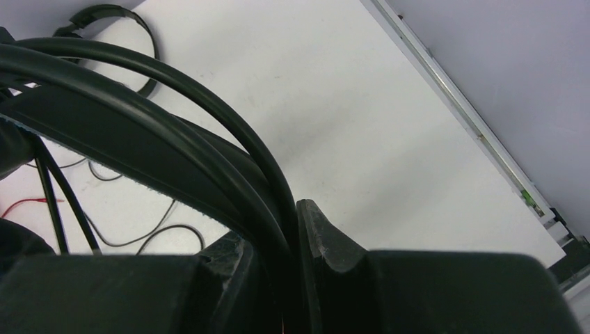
Q1. Compute the depth of the spot at pixel (42, 316) in camera coordinates.
A1. 0.029 metres

Q2. what is distance of the spot at pixel (392, 134) to the camera
A2. 0.453 metres

Q3. Is the spot at pixel (510, 91) at a shallower depth than the spot at pixel (185, 38)? (Y/N)
A3. Y

Q4. Distance, the spot at pixel (575, 296) to the spot at pixel (510, 206)?
A4. 0.148 metres

Q5. Depth to the spot at pixel (267, 58), please.
A5. 0.476 metres

Q6. Find the distance between the spot at pixel (575, 296) and the camera.
A6. 0.418 metres

Q7. Find the depth of the spot at pixel (510, 206).
A7. 0.432 metres

Q8. Distance, the spot at pixel (267, 58) to the spot at pixel (42, 316)?
A8. 0.484 metres

